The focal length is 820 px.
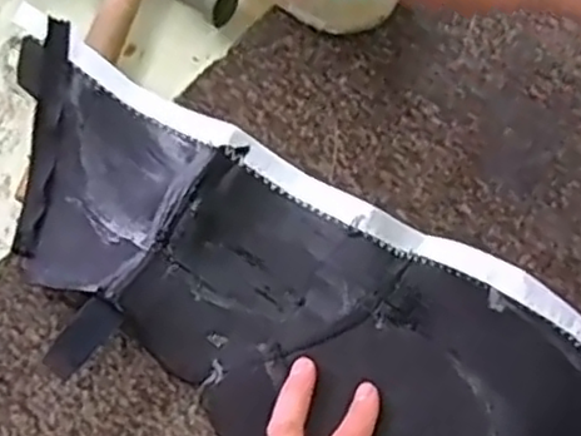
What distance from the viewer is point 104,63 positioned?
523 millimetres

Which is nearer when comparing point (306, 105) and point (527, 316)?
point (527, 316)

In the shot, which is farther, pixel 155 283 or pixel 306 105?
pixel 306 105

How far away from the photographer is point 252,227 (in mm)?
489

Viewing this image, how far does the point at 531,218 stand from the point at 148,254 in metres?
0.226

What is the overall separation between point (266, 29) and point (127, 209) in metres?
0.148

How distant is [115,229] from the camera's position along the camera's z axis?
0.484 metres

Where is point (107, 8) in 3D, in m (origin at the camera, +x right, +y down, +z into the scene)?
(-0.115, -0.132, 0.537)

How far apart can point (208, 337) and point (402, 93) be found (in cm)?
19.4

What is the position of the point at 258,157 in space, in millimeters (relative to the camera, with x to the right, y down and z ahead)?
(-18, -36, 496)

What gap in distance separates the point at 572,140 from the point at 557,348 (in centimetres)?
13.3

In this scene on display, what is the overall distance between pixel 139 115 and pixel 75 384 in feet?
0.549

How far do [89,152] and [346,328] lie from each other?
189mm

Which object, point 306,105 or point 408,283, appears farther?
point 306,105

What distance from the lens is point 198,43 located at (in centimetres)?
55.6

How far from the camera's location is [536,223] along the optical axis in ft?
1.590

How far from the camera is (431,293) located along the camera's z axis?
18.28 inches

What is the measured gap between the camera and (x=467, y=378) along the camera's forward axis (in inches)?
17.82

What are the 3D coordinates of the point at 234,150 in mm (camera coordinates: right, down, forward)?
(-33, -39, 495)

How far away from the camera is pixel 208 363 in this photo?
0.463m

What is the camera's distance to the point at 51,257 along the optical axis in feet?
1.550
